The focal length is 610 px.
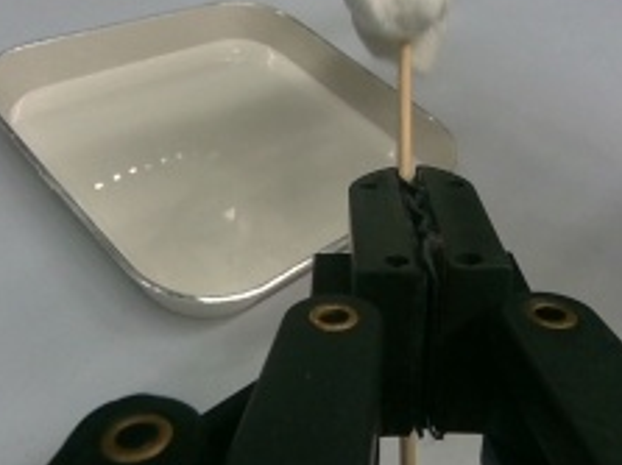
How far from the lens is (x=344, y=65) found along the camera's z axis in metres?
0.29

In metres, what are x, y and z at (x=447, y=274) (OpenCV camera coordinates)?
(0.018, 0.005, 0.077)

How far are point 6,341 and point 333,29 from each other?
238mm

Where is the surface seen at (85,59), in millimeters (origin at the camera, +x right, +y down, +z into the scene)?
(-97, -75, 264)

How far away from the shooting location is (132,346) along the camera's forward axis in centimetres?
18.7

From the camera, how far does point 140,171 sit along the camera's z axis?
0.769 feet

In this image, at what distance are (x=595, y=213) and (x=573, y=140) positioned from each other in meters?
0.05

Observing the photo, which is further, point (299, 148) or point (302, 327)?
point (299, 148)

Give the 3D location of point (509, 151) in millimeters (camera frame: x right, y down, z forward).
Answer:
(97, -40, 290)

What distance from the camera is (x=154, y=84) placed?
0.27m

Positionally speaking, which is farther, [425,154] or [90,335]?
[425,154]

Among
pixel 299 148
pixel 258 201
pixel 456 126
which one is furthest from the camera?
pixel 456 126

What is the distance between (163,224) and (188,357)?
5.4 cm

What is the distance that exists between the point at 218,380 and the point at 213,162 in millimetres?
95

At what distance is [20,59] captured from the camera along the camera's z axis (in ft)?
0.80

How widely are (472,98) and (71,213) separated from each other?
0.681 feet

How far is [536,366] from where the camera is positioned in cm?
6.3

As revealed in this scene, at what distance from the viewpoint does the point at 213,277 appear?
8.17 inches

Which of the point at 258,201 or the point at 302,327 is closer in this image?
the point at 302,327

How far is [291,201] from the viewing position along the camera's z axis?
23.7cm

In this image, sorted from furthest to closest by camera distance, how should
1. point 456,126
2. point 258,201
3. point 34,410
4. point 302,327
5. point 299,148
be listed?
point 456,126
point 299,148
point 258,201
point 34,410
point 302,327

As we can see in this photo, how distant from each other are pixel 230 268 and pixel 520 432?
0.497ft

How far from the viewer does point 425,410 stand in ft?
0.27
